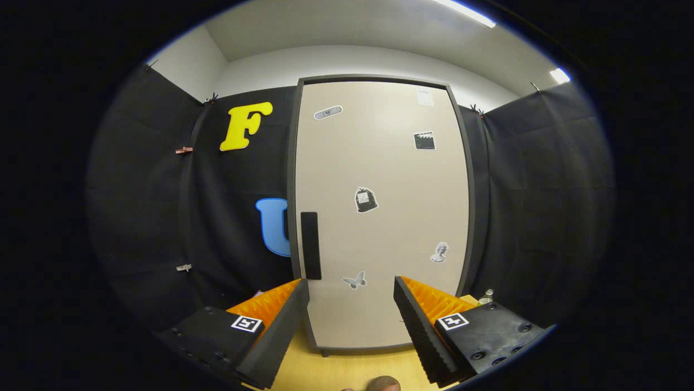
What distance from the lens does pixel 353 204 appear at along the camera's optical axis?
34.8cm

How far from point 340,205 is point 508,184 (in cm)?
109.6

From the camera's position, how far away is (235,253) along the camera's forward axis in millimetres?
746

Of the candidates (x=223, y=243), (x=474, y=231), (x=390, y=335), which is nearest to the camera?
(x=390, y=335)

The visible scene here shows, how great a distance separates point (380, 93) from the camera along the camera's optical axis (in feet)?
1.168

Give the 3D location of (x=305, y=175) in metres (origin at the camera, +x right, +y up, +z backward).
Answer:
(-0.082, 0.046, -0.356)

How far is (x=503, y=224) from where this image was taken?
2.627 feet

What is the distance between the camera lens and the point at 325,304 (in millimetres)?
341

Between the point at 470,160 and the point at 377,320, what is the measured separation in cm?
47.9

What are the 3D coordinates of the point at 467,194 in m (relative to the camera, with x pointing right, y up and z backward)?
(0.258, 0.004, -0.332)

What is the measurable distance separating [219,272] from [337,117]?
97.9 centimetres

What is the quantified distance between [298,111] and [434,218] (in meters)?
0.397

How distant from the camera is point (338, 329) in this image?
1.106 ft

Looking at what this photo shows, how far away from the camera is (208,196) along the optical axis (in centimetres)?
74.2

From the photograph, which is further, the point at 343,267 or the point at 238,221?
the point at 238,221

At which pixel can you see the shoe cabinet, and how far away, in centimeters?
(381, 217), 34.3 centimeters

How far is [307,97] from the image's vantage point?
36.6cm

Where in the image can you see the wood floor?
(348,374)

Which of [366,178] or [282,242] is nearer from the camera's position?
[366,178]
